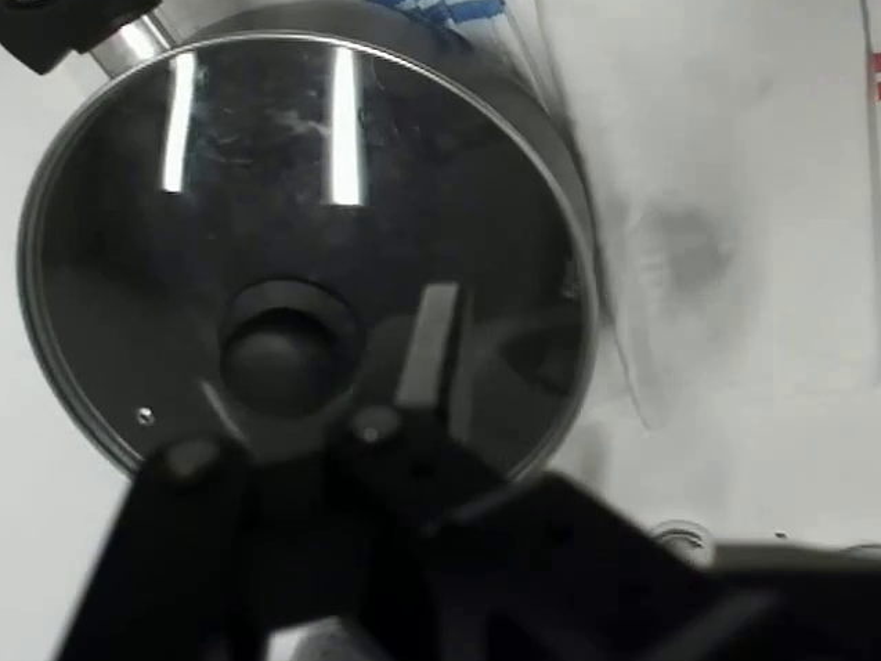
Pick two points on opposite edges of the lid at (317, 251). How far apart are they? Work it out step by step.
Physical size ≈ 23.6 cm
Edge pixels: (22, 249), (574, 253)
Apparent size = √((574 − 22)² + (253 − 249)²) = 552 px
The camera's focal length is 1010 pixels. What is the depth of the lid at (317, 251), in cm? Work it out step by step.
Depth = focal length × physical size ÷ apparent size = 1010 × 23.6 ÷ 552 = 43.2 cm
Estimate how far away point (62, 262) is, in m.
0.432
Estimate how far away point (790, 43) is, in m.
0.482
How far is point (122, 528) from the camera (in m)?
0.098
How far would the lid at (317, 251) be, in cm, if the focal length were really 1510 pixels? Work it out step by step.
Depth = focal length × physical size ÷ apparent size = 1510 × 23.6 ÷ 552 = 64.6 cm
